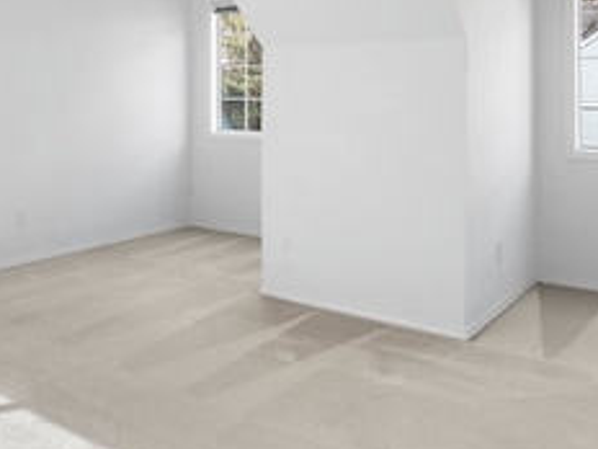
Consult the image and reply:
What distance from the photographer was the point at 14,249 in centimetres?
509

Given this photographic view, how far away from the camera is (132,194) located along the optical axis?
6231 mm

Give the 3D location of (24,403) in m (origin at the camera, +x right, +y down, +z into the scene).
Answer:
(-1.14, 0.75, 2.96)

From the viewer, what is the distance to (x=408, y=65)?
4214 millimetres

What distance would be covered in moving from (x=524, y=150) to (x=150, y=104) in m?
2.97

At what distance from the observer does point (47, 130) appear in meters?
5.26

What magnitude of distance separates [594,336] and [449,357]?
947 millimetres

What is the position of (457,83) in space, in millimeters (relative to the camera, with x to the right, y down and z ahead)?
(787, -766, 4115)

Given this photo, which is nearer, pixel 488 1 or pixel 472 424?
pixel 472 424

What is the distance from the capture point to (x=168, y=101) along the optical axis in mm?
6583

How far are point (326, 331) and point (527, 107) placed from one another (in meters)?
2.17

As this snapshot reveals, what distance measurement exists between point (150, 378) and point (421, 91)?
6.95 ft

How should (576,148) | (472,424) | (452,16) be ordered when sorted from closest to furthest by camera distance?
(472,424), (452,16), (576,148)

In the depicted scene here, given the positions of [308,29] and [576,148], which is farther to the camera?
[576,148]

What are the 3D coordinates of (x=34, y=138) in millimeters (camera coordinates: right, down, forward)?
(-1982, -631, 5150)

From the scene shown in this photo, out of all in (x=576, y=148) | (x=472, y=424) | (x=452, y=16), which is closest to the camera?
(x=472, y=424)

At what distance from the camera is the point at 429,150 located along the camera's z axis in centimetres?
422

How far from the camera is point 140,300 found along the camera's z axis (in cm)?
449

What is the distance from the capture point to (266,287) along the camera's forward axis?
190 inches

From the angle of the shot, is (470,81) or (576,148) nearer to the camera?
(470,81)

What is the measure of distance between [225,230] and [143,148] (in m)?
1.10

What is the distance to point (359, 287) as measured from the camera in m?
4.54

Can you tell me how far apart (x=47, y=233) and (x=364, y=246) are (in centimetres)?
242
